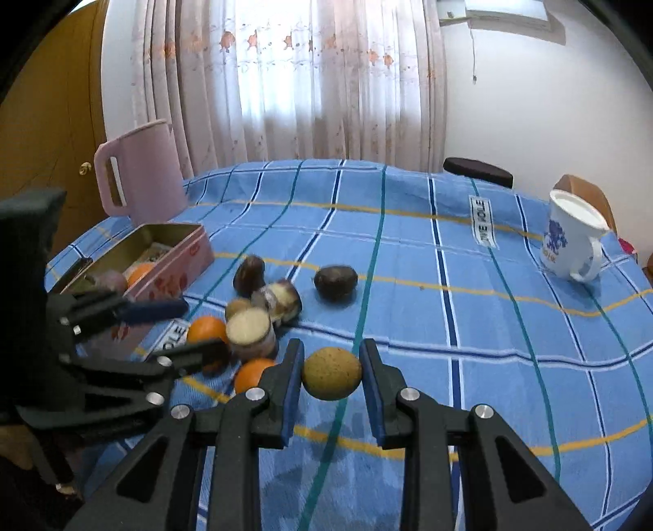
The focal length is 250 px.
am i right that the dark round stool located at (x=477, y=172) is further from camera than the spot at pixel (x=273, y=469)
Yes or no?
Yes.
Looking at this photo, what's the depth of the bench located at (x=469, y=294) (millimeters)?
216 mm or so.
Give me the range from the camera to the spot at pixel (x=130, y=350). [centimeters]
17.3 cm.
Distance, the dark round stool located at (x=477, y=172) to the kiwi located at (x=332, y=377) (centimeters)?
Looks like 201.5 cm.
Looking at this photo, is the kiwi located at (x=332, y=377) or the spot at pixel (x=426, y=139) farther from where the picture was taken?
The farther one is the spot at pixel (x=426, y=139).
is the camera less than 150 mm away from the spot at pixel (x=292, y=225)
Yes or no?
No.
